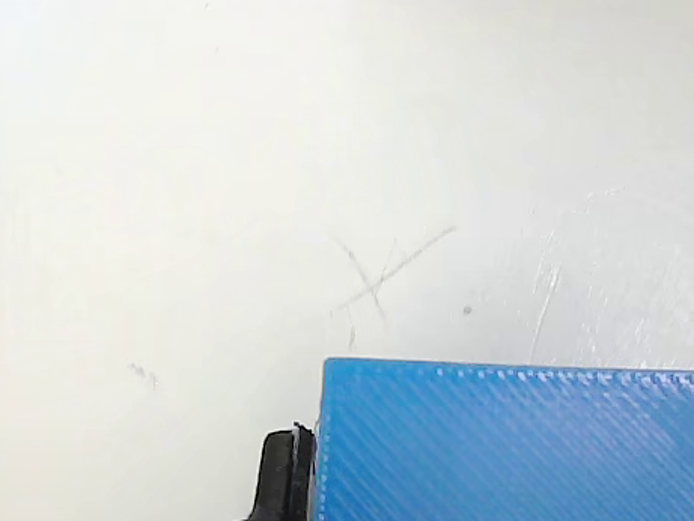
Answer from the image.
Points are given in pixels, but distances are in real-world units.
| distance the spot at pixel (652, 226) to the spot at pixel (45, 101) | 111 mm |
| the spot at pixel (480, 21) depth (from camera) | 183 mm |
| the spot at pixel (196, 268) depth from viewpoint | 168 mm |
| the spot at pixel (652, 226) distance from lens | 167 mm |
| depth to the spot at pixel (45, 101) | 183 mm |
